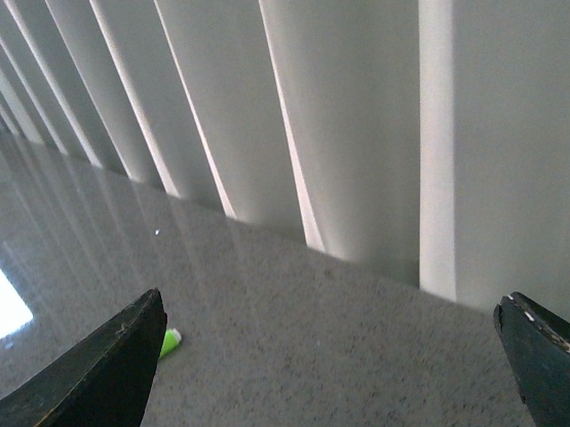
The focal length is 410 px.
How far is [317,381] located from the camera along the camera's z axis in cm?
31.8

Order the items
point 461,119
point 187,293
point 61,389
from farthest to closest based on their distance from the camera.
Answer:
point 187,293
point 461,119
point 61,389

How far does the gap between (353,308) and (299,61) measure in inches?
8.77

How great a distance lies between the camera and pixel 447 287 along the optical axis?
13.86 inches

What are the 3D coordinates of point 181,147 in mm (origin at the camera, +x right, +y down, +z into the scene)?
(-145, -93, 574)

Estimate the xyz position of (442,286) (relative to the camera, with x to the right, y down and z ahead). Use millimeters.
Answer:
(138, 64, 357)

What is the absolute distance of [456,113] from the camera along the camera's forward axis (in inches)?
9.88

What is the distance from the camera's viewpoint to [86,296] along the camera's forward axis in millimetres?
476

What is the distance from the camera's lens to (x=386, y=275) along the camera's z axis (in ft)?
1.45

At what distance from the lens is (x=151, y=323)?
92mm

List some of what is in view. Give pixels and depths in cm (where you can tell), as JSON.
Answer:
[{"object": "striped wall", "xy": [350, 111], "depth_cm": 35.7}, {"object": "green marker", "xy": [171, 343]}]

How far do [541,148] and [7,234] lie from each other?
2.461 feet

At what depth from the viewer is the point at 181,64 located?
1.368ft

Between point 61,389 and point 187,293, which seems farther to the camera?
point 187,293

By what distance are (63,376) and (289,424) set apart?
0.847ft

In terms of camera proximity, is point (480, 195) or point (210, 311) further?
point (210, 311)

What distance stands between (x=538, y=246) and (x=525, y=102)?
0.418 ft

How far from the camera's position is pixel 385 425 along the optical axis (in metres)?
0.28
